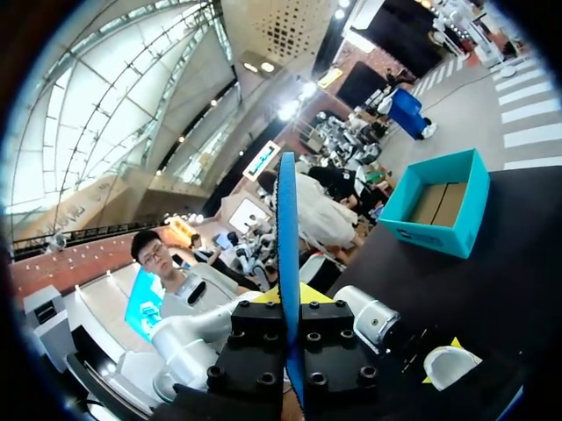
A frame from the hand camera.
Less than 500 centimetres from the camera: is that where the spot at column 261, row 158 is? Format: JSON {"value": false}
